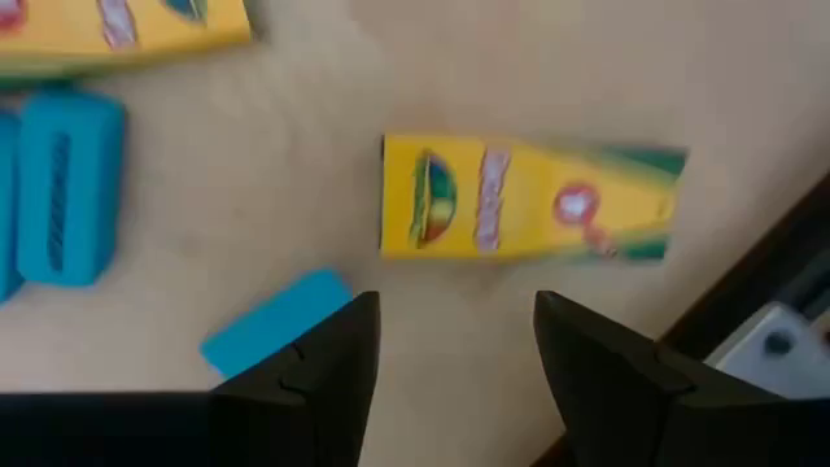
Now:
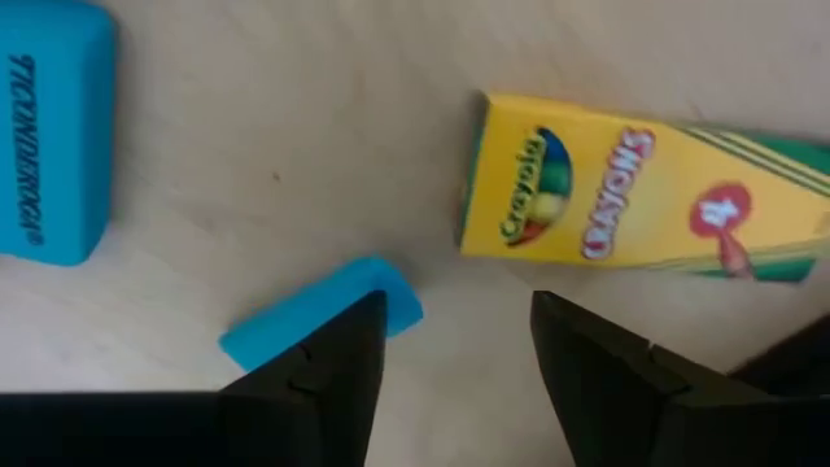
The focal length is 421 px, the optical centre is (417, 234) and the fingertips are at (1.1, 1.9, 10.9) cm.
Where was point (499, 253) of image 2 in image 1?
[411, 252]
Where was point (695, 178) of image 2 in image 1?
[550, 178]
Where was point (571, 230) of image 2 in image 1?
[463, 227]
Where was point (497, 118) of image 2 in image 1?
[391, 145]
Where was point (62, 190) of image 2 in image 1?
[80, 226]
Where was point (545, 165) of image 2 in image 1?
[433, 177]
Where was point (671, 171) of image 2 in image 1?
[529, 174]
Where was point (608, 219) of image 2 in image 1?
[491, 216]
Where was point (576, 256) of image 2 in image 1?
[472, 249]
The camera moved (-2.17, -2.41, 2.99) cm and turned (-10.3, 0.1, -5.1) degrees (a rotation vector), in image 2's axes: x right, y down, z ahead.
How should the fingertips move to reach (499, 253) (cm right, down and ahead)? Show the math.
Same point in image 1: (411, 252)
Lens distortion: small
Corrected for the turn = (411, 252) rotated by (10.3, -0.1, 5.1) degrees = (412, 175)
Shift in x = 412 − 499 = -87 px
Pixels from centre = 412 − 417 = -5 px
Depth = (focal length × move right − pixels from centre × move ahead) ÷ shift = (421 × (-2.17) − (-5) × 2.99) ÷ (-87) = (-913.57 − (-14.95)) ÷ (-87) = -898.62 ÷ (-87) = 10.3 cm
Right of the camera = (x − centre x) × depth ÷ focal length = (499 − 417) × 10.3 ÷ 421 = 2.0 cm
Down from the camera = (y − centre y) × depth ÷ focal length = (253 − 234) × 10.3 ÷ 421 = 0.5 cm
Offset = (right, down, depth) − fingertips = (2.0, 0.5, 10.3) − (1.1, 1.9, 10.9) = (0.9, -1.4, -0.6) cm
Would the fingertips close on that exact spot? maybe
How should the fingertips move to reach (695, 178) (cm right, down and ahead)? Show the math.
Same point in image 1: (550, 178)
Lens distortion: small
Corrected for the turn = (550, 178) rotated by (10.3, -0.1, 5.1) degrees = (562, 111)
Shift in x = 562 − 695 = -133 px
Pixels from centre = 562 − 417 = 145 px
Depth = (focal length × move right − pixels from centre × move ahead) ÷ shift = (421 × (-2.17) − 145 × 2.99) ÷ (-133) = (-913.57 − 433.55) ÷ (-133) = -1347.12 ÷ (-133) = 10.1 cm
Right of the camera = (x − centre x) × depth ÷ focal length = (695 − 417) × 10.1 ÷ 421 = 6.7 cm
Down from the camera = (y − centre y) × depth ÷ focal length = (178 − 234) × 10.1 ÷ 421 = -1.3 cm
Offset = (right, down, depth) − fingertips = (6.7, -1.3, 10.1) − (1.1, 1.9, 10.9) = (5.6, -3.2, -0.8) cm
Would the fingertips close on that exact spot? no
